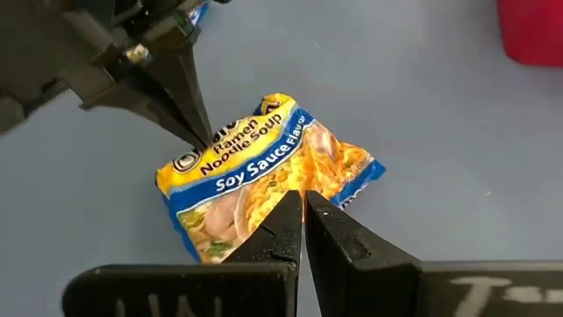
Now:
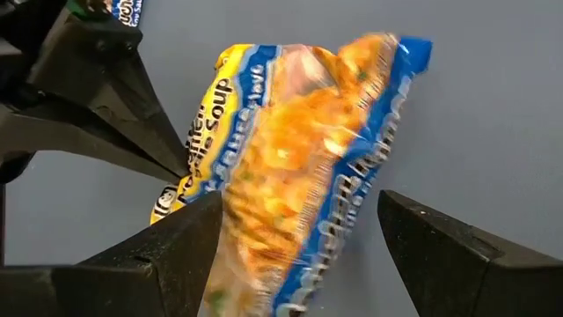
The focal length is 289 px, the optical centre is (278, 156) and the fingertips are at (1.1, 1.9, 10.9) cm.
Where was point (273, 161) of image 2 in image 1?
[292, 185]
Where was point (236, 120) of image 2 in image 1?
[275, 146]
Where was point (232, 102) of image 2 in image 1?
[275, 130]
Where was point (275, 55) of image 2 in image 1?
[310, 123]
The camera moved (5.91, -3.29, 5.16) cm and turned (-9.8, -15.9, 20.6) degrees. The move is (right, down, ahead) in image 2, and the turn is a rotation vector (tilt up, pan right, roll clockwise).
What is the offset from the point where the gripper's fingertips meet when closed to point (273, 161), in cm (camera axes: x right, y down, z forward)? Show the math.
In image 1: (292, 185)
Lens distortion: small
Without the rotation = (292, 185) rotated by (9.8, 15.9, -20.6) degrees = (375, 114)
Shift in x = 375 - 273 = 102 px
Pixels from centre = 375 - 278 = 97 px
Depth = (focal length · move right - pixels from centre · move ahead) / shift = (289 · 5.91 - 97 · 5.16) / 102 = (1707.99 - 500.52) / 102 = 1207.47 / 102 = 11.8 cm
Right of the camera = (x - centre x) · depth / focal length = (273 - 278) · 11.8 / 289 = -0.2 cm
Down from the camera = (y - centre y) · depth / focal length = (161 - 156) · 11.8 / 289 = 0.2 cm
From the fingertips = (right, down, depth) - fingertips = (-0.2, 0.2, 11.8) - (1.1, 1.9, 10.9) = (-1.3, -1.7, 0.9) cm
Between the fingers? maybe
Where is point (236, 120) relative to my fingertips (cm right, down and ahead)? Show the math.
In image 1: (275, 146)
Lens distortion: small
Without the rotation = (275, 146) rotated by (9.8, 15.9, -20.6) degrees = (343, 82)
Shift in x = 343 - 236 = 107 px
Pixels from centre = 343 - 278 = 65 px
Depth = (focal length · move right - pixels from centre · move ahead) / shift = (289 · 5.91 - 65 · 5.16) / 107 = (1707.99 - 335.4) / 107 = 1372.59 / 107 = 12.8 cm
Right of the camera = (x - centre x) · depth / focal length = (236 - 278) · 12.8 / 289 = -1.9 cm
Down from the camera = (y - centre y) · depth / focal length = (120 - 156) · 12.8 / 289 = -1.6 cm
From the fingertips = (right, down, depth) - fingertips = (-1.9, -1.6, 12.8) - (1.1, 1.9, 10.9) = (-3.0, -3.5, 1.9) cm
Between the fingers? no
